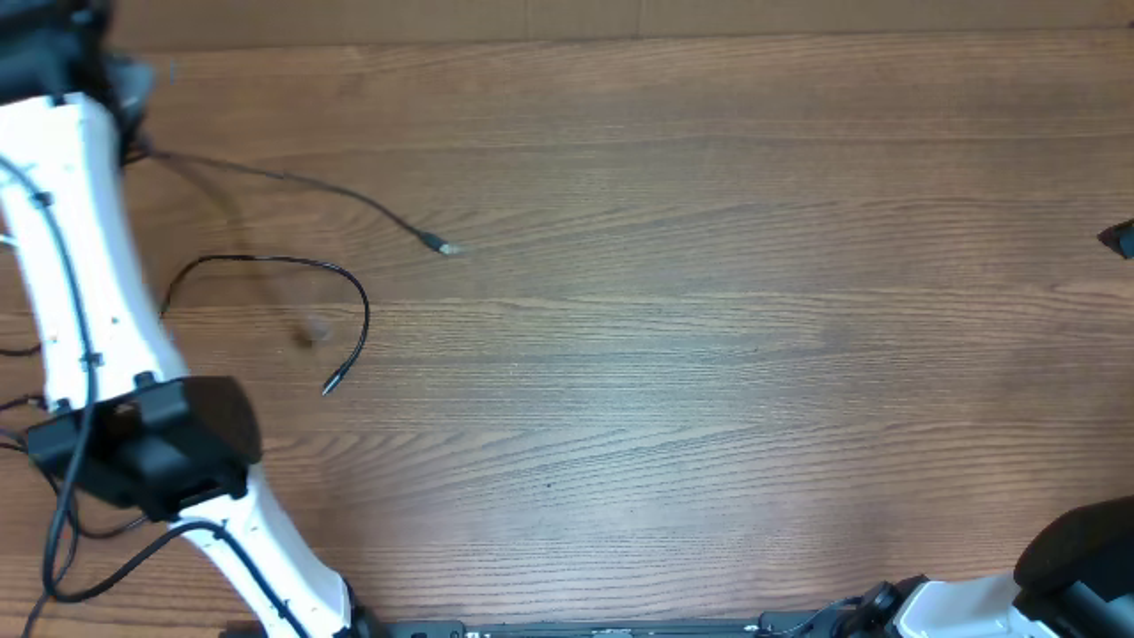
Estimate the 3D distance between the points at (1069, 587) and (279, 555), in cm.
51.5
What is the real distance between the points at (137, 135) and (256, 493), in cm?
31.4
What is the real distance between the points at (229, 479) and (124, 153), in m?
0.29
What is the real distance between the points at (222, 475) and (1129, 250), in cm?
69.7
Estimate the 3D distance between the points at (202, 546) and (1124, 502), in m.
0.58
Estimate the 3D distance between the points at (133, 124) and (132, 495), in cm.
30.4
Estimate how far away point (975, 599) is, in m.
0.58
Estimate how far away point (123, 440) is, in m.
0.51
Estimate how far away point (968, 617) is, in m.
0.57
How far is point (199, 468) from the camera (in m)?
0.52
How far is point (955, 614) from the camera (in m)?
0.59
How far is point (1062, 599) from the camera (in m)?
0.46
